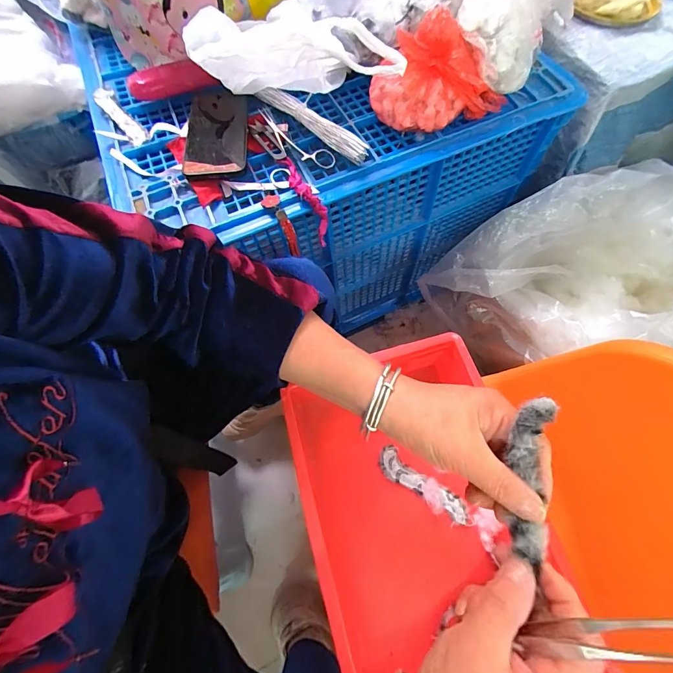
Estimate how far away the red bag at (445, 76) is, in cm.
46.4
